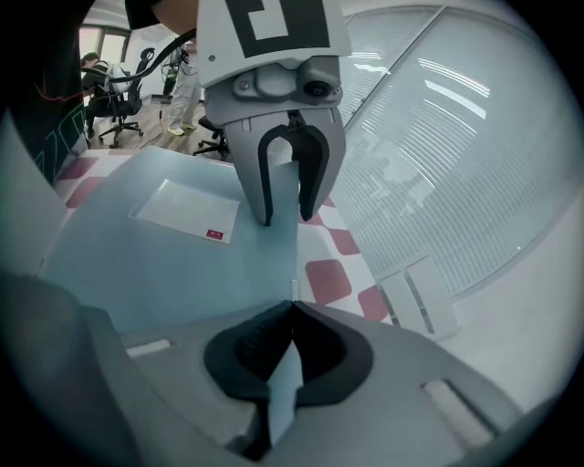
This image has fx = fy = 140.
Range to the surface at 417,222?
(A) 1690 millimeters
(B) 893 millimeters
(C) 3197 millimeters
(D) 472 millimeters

(D)

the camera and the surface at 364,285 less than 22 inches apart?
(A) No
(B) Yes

(B)

